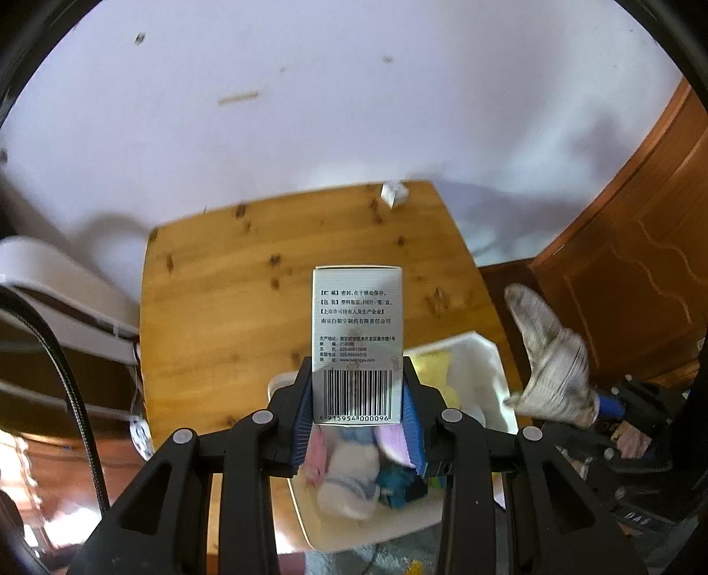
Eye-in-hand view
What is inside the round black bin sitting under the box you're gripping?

The bin is white, not black or round; it holds soft, colourful items.

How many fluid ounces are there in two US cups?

16 fluid ounces

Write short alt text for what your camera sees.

Gripper holding a small printed box above a bin and wooden table

In this picture, how far from the camera is the surface at (219, 233)? [centimetres]

42.5 cm

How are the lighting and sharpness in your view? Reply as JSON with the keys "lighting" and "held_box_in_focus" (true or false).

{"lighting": "uneven indoor light with soft shadows on the wall", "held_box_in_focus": true}

